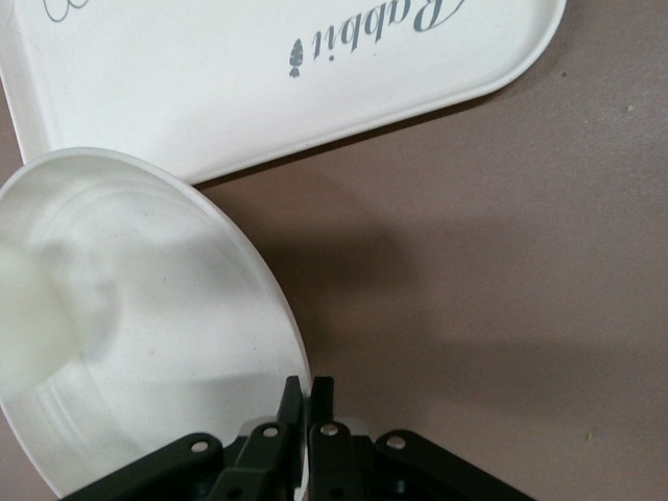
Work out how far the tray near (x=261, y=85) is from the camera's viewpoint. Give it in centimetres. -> about 19 centimetres
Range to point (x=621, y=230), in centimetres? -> about 15 centimetres
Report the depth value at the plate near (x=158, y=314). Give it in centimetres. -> about 20 centimetres
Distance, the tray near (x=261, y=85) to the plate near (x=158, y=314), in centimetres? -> about 12 centimetres
